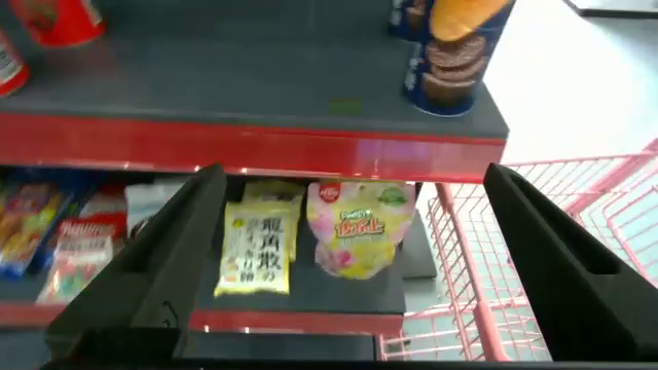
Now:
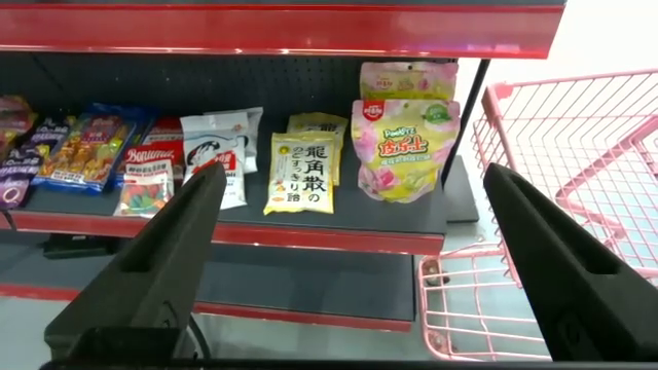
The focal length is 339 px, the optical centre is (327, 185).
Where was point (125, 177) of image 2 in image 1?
[56, 254]
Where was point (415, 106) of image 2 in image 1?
[372, 189]
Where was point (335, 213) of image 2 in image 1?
[291, 293]
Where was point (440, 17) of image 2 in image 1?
[392, 145]
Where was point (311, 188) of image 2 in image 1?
[265, 266]
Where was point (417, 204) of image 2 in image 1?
[376, 280]
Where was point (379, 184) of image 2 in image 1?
[337, 263]
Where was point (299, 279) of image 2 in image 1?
[254, 350]
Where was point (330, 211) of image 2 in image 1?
[286, 290]
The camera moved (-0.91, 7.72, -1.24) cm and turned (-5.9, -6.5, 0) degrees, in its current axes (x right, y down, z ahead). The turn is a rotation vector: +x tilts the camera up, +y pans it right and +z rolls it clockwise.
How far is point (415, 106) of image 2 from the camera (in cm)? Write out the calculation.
In image 1: (372, 189)
Lens distortion: small
Corrected for the turn = (372, 189) rotated by (5.9, 6.5, 0) degrees = (412, 154)
Parallax in y = 154 - 106 = 48 px
Pixels from centre = 154 - 185 = -31 px
Depth = (focal length × move down - pixels from centre × move ahead) / parallax = (339 × 7.72 - (-31) × (-1.24)) / 48 = (2617.08 - 38.44) / 48 = 2578.64 / 48 = 53.7 cm
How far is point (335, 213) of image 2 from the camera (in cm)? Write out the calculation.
In image 1: (291, 293)
Lens distortion: small
Corrected for the turn = (291, 293) rotated by (5.9, 6.5, 0) degrees = (330, 255)
Parallax in y = 255 - 213 = 42 px
Pixels from centre = 255 - 185 = 70 px
Depth = (focal length × move down - pixels from centre × move ahead) / parallax = (339 × 7.72 - 70 × (-1.24)) / 42 = (2617.08 - (-86.8)) / 42 = 2703.88 / 42 = 64.4 cm
